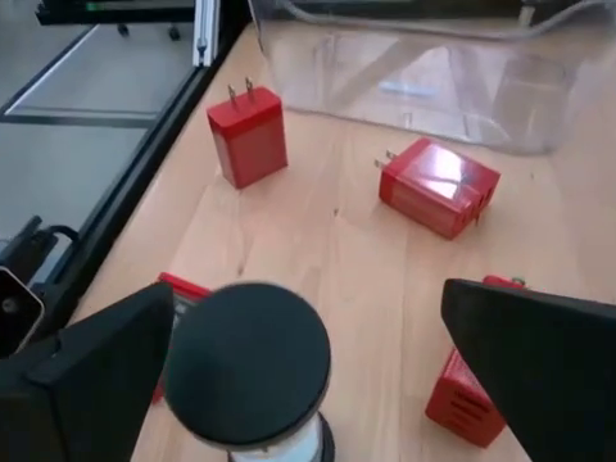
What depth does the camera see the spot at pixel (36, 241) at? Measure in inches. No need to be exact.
about 9 inches
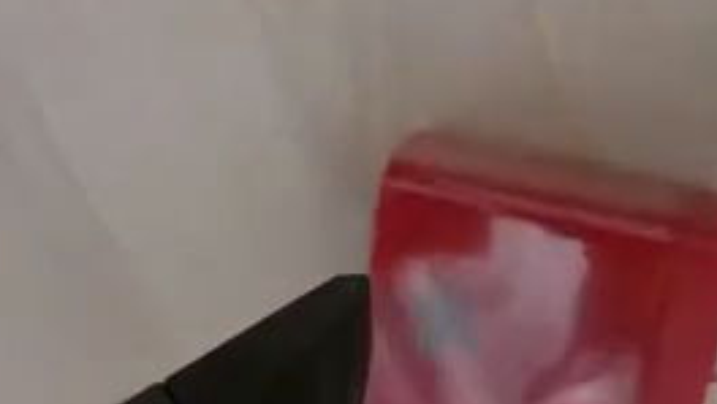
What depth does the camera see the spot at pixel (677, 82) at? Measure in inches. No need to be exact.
about 6 inches
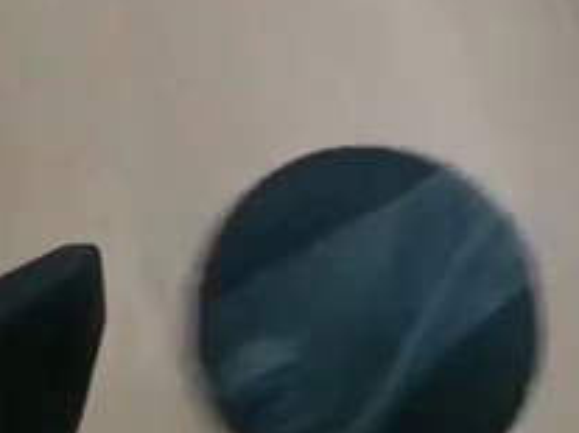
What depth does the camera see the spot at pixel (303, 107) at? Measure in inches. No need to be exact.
about 9 inches
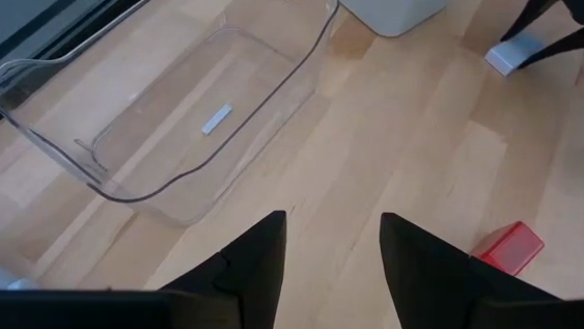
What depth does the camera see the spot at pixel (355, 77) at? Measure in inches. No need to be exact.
about 15 inches
